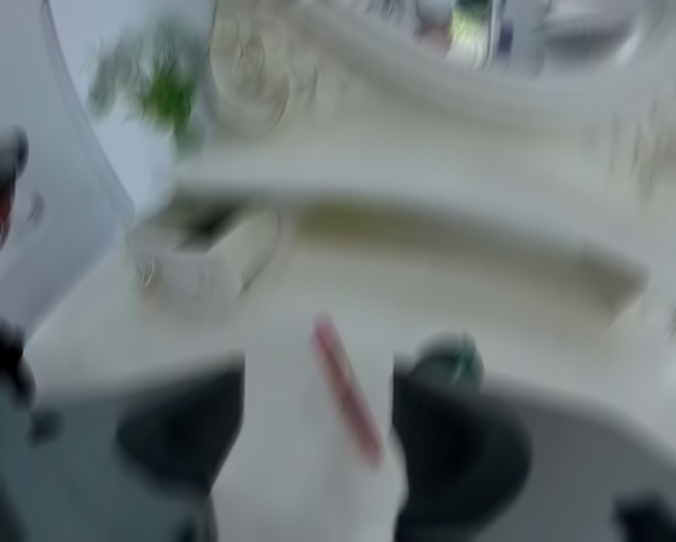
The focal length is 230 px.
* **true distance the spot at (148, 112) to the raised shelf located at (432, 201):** 31.8 centimeters
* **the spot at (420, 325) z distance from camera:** 18.7 centimeters
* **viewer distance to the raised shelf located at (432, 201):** 15.6 centimeters
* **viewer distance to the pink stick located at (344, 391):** 14.9 centimeters
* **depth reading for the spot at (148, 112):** 17.7 centimeters
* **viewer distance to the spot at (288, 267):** 23.0 centimeters
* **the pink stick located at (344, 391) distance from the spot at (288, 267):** 13.0 centimeters
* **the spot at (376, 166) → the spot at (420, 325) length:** 14.0 centimeters
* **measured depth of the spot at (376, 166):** 18.7 centimeters
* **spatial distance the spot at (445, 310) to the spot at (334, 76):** 25.7 centimeters
